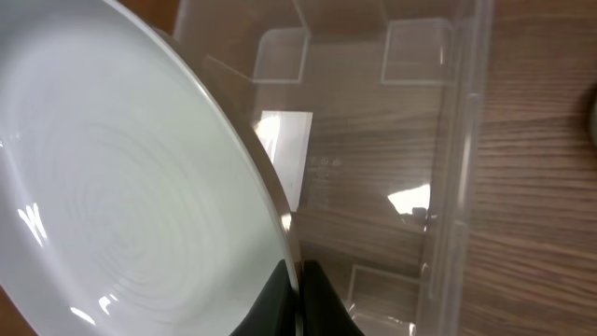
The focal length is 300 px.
The distance between the camera and the point at 366,212 comes out to 334 mm.
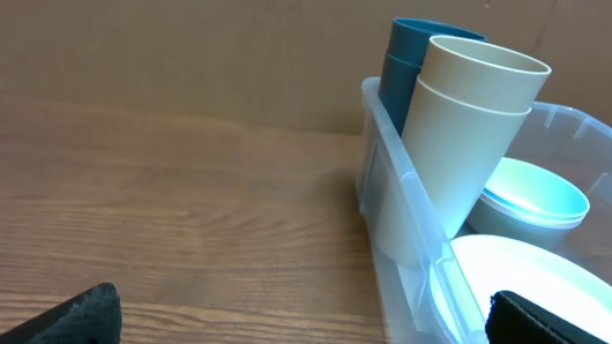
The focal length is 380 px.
The distance between the camera and the point at 493,164 comes out to 310 mm.
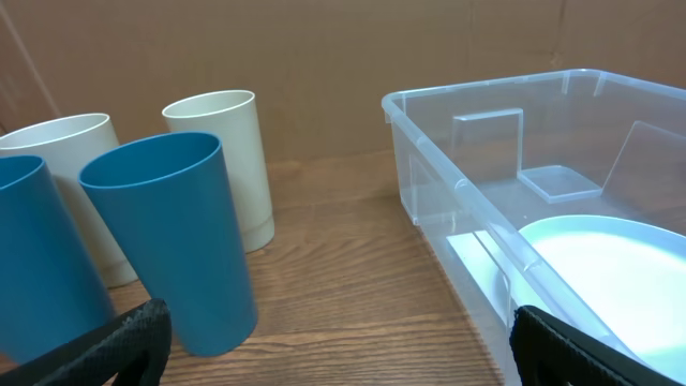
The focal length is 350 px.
The distance between the camera and the point at 298,301 comes out to 326 mm.
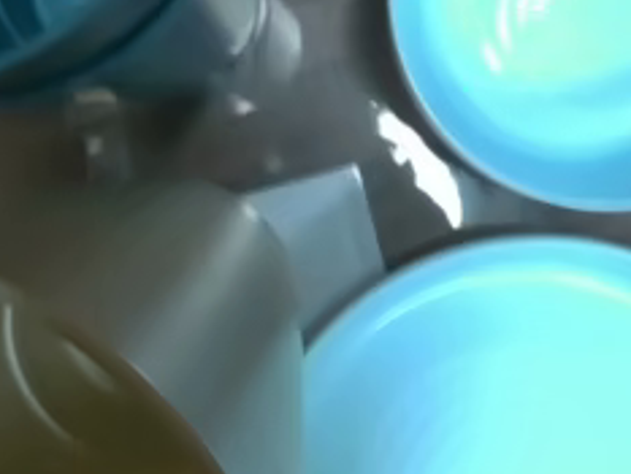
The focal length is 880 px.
The distance between the camera and the point at 169,139 comes out to 314 mm.
